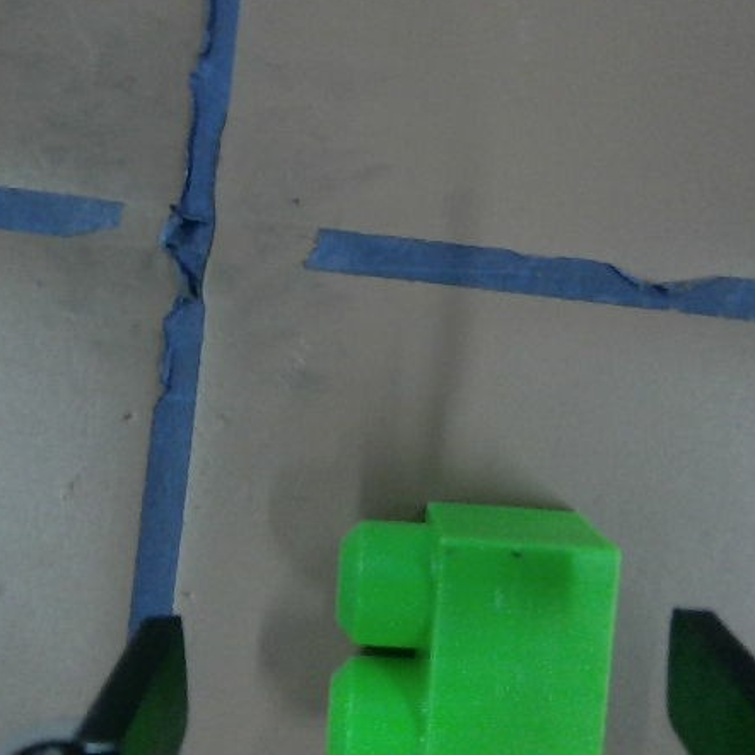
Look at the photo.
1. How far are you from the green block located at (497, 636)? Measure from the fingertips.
16mm.
